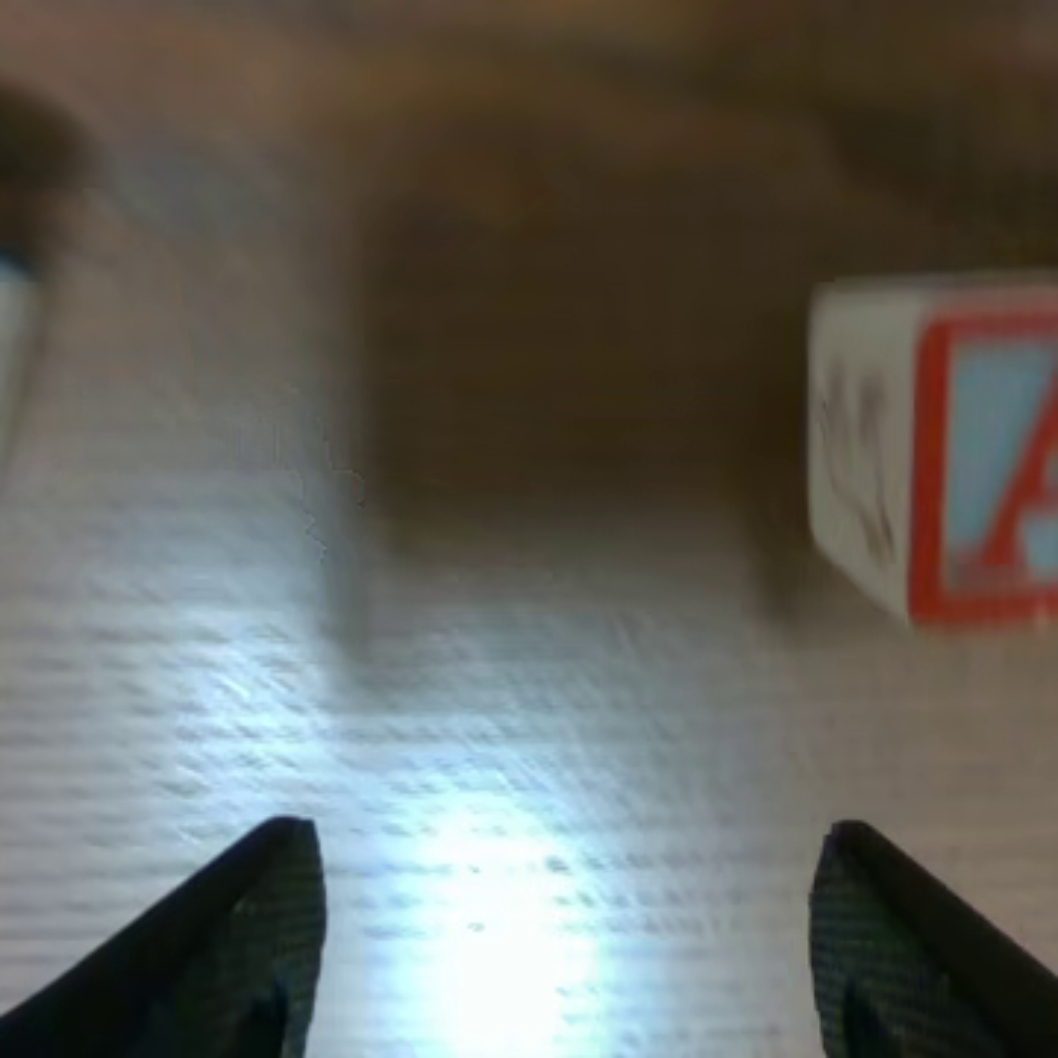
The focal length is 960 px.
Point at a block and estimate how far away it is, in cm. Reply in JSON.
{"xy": [1018, 430], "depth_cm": 8.1}
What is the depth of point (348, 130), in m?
0.102
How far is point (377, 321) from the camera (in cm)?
10.7
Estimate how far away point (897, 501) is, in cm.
8.5
